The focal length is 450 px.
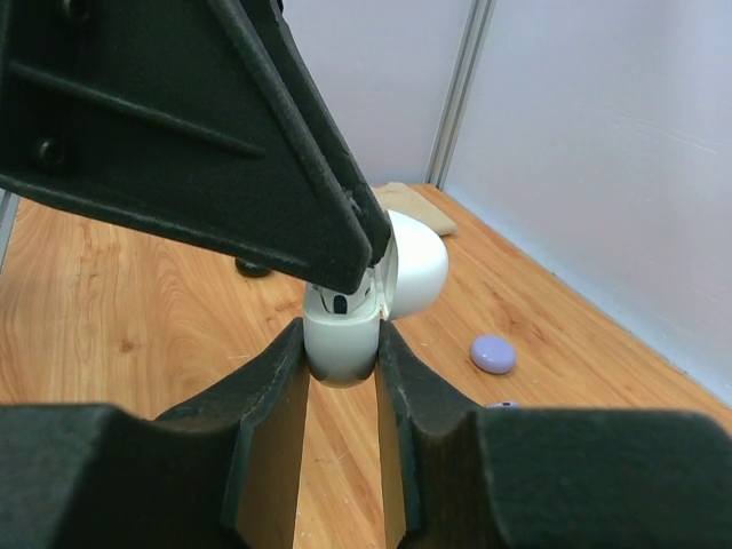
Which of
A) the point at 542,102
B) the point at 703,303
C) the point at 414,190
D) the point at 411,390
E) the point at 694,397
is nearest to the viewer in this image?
the point at 411,390

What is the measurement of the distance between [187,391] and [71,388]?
3.69 inches

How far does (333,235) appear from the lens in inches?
3.92

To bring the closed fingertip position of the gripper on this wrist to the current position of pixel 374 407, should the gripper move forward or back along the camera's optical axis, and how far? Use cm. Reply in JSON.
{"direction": "forward", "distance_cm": 26.4}

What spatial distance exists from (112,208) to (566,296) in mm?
653

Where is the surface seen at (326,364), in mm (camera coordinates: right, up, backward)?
(-9, -24, -115)

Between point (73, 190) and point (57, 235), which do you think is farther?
point (57, 235)

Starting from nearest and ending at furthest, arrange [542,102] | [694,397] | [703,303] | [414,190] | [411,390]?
[411,390] → [694,397] → [703,303] → [542,102] → [414,190]

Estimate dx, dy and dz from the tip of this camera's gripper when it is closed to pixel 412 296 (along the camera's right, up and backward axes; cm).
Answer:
(1.9, 1.3, 3.7)

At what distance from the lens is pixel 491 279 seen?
0.648 metres

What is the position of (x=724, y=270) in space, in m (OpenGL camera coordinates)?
(0.423, 0.001, -0.515)

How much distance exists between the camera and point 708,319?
0.535m

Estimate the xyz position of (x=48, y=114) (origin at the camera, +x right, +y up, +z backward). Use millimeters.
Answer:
(-64, 32, -89)

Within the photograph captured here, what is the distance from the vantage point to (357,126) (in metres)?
0.821

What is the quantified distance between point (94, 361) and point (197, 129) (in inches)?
15.36

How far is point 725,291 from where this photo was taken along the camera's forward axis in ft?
1.693

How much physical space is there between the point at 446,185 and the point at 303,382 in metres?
0.873

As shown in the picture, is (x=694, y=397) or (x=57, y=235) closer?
(x=694, y=397)

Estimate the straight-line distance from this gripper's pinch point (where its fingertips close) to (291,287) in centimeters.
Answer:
40.6

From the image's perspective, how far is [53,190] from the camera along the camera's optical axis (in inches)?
3.60

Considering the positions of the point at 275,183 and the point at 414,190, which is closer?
the point at 275,183

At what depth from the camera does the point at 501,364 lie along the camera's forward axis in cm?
47.0

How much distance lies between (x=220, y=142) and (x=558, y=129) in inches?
27.93

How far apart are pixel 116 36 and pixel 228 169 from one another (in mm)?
33

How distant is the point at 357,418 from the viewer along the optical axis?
0.400m

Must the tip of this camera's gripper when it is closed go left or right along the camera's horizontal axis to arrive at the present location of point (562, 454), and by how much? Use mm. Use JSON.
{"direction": "right", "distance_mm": 21}

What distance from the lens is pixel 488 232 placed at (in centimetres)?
78.7
